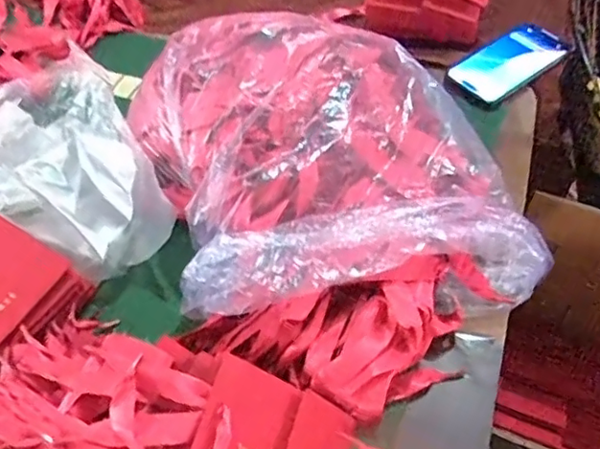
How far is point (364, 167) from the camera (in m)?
0.488
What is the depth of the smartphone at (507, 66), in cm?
71.5
